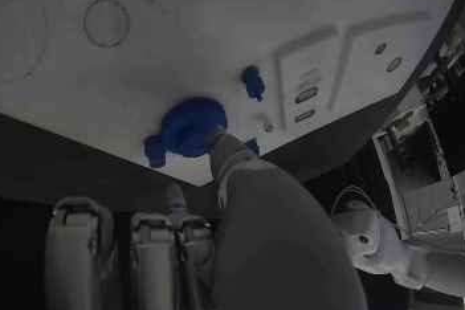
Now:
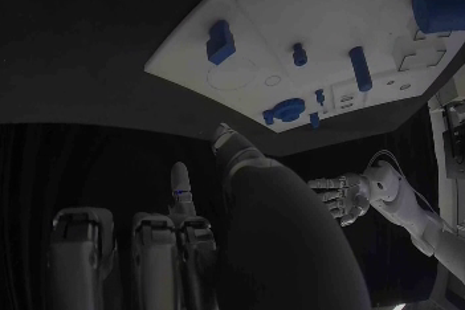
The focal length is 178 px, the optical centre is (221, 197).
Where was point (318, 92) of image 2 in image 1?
[248, 71]
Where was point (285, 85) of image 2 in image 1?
[155, 45]
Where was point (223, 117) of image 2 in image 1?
[75, 163]
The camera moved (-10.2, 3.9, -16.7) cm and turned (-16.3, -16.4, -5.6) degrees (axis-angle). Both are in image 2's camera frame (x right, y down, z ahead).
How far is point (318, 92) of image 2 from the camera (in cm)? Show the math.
Same point in image 1: (248, 71)
Lens distortion: too large to triangulate
Depth by eye ≈ 24.9 cm
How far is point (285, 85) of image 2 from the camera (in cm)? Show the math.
Same point in image 1: (155, 45)
Lens distortion: too large to triangulate
Depth by eye ≈ 23.3 cm
